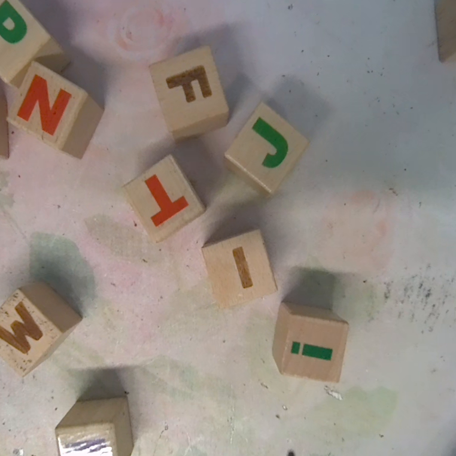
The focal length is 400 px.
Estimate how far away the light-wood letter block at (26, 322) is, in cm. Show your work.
Physical span ≈ 3.2 cm
Edges: (5, 302), (55, 349)
Apparent span = √((55 − 5)² + (349 − 302)²) = 69 px
Depth = focal length × physical span / apparent span = 400 × 3.2 / 69 = 18.6 cm
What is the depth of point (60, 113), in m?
0.189
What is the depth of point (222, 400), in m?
0.228
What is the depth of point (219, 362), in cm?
22.7
